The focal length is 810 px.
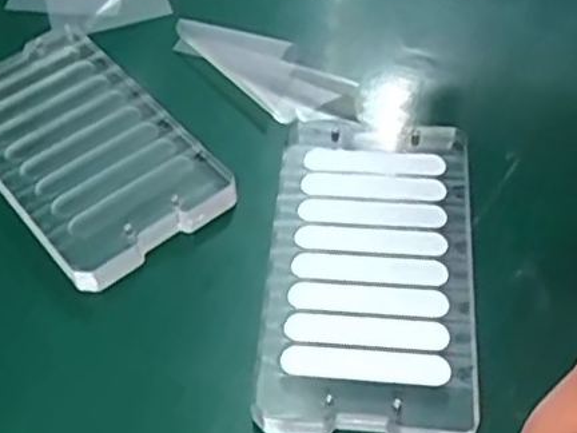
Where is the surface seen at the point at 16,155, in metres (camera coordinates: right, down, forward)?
(-0.105, -0.023, 0.309)

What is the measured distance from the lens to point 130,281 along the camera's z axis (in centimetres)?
28.7

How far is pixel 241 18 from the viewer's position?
1.218ft

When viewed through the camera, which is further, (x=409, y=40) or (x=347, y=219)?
(x=409, y=40)

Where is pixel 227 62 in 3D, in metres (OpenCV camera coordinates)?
(-0.026, -0.066, 0.349)

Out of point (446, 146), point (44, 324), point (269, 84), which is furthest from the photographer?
point (269, 84)

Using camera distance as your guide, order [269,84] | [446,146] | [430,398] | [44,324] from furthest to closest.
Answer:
[269,84] → [446,146] → [44,324] → [430,398]

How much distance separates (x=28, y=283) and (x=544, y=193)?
194 mm

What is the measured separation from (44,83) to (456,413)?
0.21m

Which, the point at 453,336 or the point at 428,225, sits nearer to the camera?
the point at 453,336

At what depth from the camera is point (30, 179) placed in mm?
302

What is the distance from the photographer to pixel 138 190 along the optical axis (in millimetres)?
296

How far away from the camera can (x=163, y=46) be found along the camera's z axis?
361 millimetres

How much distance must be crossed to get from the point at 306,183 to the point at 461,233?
0.06 m

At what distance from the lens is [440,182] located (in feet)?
0.96

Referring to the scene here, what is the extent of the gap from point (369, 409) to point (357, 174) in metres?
0.09

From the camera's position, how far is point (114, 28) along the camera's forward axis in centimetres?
37.2

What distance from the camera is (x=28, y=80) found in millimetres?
340

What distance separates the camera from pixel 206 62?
1.149 ft

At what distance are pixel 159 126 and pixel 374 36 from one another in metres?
0.11

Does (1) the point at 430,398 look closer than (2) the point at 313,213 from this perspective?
Yes

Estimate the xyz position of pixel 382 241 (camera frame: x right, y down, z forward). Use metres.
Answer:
(0.032, 0.009, 0.278)

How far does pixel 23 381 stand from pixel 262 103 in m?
0.14
